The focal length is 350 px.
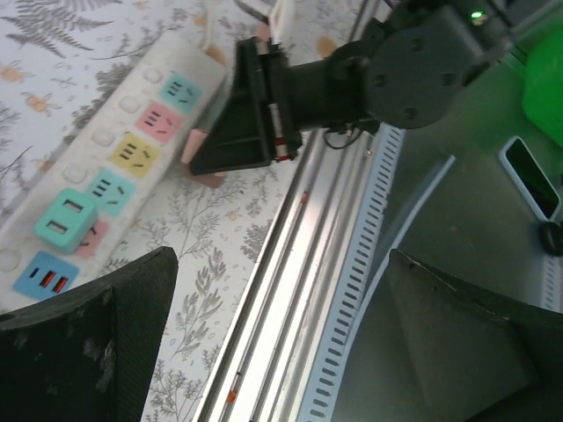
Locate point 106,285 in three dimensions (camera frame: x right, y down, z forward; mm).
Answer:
(-49, 21, 98)

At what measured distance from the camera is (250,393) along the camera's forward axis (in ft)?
1.117

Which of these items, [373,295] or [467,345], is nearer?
[467,345]

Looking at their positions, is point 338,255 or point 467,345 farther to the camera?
point 338,255

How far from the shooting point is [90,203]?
0.252 meters

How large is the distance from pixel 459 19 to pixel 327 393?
0.359 meters

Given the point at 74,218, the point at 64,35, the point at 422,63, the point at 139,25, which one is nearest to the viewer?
the point at 422,63

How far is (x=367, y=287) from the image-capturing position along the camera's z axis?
42.5 centimetres

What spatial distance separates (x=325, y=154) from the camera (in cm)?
44.8

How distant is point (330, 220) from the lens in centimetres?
42.7

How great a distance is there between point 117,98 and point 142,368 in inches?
11.16

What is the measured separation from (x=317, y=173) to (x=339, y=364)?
226 mm

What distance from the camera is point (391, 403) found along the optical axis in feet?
1.317

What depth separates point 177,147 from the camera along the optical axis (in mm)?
337

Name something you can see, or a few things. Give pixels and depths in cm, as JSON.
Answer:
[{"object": "metal rail", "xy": [299, 265], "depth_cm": 39.5}]

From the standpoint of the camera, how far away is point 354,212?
444 mm

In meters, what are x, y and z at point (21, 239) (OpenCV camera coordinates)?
(-0.201, 0.022, 0.267)

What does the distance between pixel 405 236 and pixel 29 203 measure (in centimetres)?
42.5
